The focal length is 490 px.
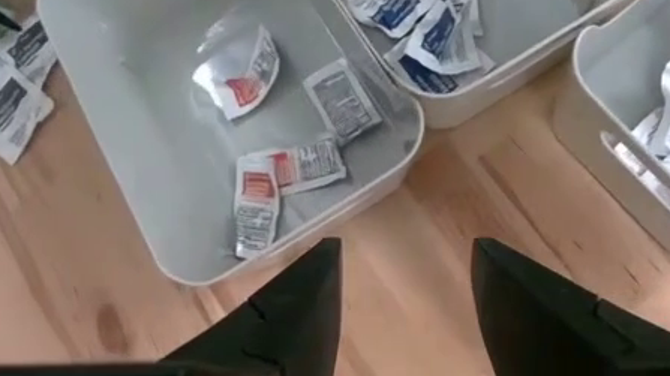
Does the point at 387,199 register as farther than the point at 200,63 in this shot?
No

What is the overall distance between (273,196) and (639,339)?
0.248m

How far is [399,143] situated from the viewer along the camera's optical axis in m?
0.284

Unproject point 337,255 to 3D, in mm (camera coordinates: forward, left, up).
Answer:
(101, -1, -14)

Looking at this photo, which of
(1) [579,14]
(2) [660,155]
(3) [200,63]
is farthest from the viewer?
(3) [200,63]

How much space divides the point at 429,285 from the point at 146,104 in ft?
0.694

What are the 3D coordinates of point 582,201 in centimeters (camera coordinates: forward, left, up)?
(26.8, -14.2, -0.8)

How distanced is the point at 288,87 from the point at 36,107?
0.579ft

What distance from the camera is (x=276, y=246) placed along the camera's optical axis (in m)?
0.217

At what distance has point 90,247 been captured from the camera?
0.319 m

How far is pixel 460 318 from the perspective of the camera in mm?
270

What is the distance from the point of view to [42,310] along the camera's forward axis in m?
0.317

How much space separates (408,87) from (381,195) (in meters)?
0.075

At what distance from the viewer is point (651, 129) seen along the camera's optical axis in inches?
10.04

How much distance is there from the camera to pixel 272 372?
5.6 centimetres

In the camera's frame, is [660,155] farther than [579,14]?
No

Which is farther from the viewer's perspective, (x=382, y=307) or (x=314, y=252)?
(x=382, y=307)

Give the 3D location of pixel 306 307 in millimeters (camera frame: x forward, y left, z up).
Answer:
(73, 4, -18)

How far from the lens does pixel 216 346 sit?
6.2cm

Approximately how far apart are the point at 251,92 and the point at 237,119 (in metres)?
0.019

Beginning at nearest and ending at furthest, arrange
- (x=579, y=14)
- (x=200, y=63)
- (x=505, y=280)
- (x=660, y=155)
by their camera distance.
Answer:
(x=505, y=280)
(x=660, y=155)
(x=579, y=14)
(x=200, y=63)

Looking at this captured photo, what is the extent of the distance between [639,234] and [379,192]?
5.85 inches

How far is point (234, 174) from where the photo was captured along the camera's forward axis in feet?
1.001
